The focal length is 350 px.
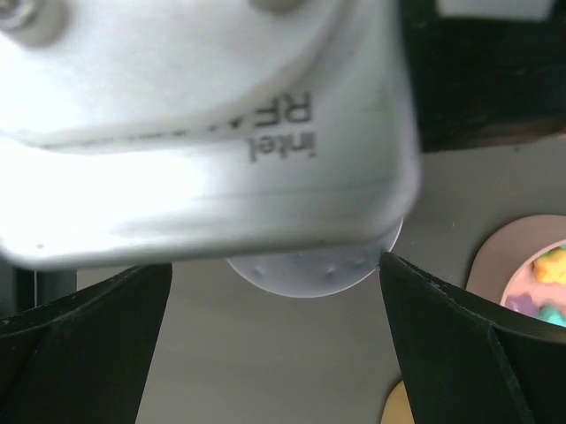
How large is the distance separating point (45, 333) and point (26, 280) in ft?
0.710

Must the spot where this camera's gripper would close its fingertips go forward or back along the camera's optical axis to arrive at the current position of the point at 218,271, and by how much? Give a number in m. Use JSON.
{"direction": "forward", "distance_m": 0.076}

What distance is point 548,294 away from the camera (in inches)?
8.56

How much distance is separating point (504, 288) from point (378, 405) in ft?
0.450

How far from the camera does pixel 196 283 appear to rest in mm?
228

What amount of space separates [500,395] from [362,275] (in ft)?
0.273

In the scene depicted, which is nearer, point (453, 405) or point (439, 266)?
point (453, 405)

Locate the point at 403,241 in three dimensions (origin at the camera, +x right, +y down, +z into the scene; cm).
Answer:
(7.5, 1.7, 21.5)

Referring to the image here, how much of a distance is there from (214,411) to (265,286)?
168mm

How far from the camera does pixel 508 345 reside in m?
0.067

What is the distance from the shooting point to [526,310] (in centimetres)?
21.6

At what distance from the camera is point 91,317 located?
3.36 inches

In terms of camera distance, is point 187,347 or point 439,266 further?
point 187,347

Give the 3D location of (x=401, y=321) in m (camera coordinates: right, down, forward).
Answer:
(0.042, 0.038, 0.123)

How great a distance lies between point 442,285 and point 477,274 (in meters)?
0.114

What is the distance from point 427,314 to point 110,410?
0.095m

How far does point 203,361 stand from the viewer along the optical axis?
24.7 centimetres

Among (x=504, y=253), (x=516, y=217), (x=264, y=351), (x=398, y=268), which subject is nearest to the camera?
(x=398, y=268)

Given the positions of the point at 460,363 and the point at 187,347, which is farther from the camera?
the point at 187,347

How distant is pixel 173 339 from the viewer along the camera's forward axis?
0.242 meters

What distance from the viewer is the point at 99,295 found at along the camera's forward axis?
0.096 metres

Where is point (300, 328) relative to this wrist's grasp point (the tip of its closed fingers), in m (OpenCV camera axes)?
(0.016, 0.057, 0.087)

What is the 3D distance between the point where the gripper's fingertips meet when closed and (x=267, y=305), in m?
0.092

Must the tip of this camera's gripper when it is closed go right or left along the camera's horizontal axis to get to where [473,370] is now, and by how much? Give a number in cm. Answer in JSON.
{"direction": "right", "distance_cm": 4.7}

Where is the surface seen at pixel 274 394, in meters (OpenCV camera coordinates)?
(-0.006, 0.133, 0.254)

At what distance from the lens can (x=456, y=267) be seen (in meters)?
0.219

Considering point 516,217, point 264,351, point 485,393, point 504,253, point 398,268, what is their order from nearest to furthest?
point 485,393, point 398,268, point 504,253, point 516,217, point 264,351
